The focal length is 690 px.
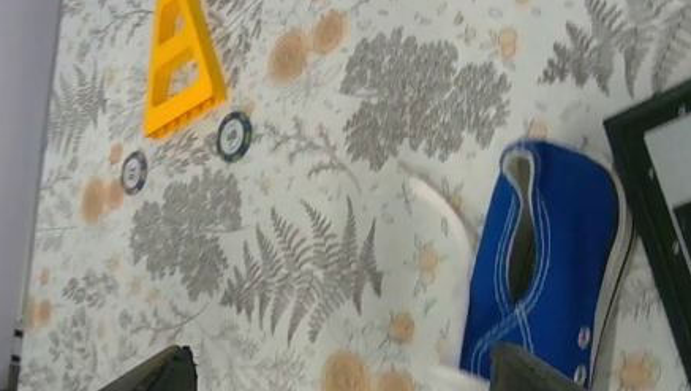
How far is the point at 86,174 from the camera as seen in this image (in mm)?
690

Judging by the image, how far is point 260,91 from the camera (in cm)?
52.9

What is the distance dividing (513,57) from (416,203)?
0.323 feet

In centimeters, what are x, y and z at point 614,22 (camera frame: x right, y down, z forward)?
(13.5, -8.6, 35.4)

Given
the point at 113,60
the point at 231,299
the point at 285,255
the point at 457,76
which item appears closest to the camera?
the point at 457,76

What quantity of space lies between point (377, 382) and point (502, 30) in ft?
0.716

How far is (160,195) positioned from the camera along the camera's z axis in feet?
1.958

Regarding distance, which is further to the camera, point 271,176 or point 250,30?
point 250,30

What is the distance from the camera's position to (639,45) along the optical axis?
0.343 meters

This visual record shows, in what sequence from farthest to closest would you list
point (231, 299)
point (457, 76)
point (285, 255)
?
point (231, 299) → point (285, 255) → point (457, 76)

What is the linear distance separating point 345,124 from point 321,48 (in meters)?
0.063

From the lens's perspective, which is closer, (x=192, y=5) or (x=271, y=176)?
(x=271, y=176)

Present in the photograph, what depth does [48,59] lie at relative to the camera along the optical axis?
2.713 feet

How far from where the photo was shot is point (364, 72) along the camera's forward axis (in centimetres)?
46.2

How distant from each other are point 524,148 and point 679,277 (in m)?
0.089

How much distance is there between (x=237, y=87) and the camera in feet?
1.794

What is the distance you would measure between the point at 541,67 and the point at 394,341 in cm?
17.7

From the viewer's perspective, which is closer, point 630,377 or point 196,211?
point 630,377

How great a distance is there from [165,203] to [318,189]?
0.595 feet

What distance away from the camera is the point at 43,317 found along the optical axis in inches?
28.06

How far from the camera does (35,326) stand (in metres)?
0.721

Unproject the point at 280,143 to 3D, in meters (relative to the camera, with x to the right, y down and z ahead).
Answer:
(-0.047, -0.037, 0.505)

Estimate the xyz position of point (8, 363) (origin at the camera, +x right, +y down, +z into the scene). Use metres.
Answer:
(-0.414, 0.206, 0.818)
